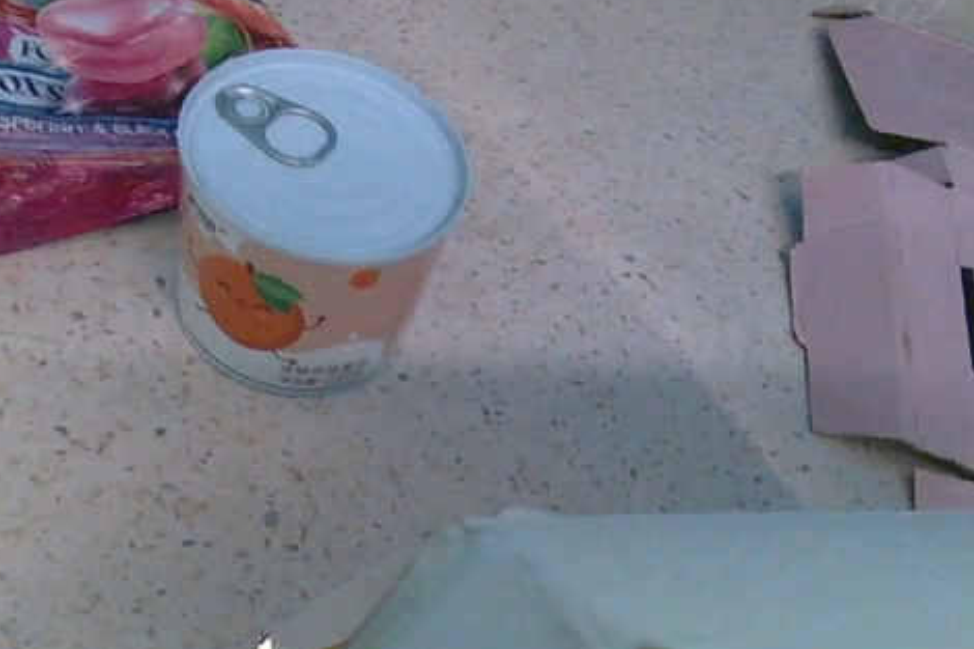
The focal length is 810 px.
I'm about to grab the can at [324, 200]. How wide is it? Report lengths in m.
Looks like 0.067 metres.
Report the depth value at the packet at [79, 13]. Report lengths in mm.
I'd estimate 252 millimetres.
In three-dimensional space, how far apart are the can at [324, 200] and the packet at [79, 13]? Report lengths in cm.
Somewhere around 12.2 centimetres.
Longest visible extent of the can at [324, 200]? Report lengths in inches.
It's about 3.7 inches long.
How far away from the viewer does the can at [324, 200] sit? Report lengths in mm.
198 millimetres from the camera.
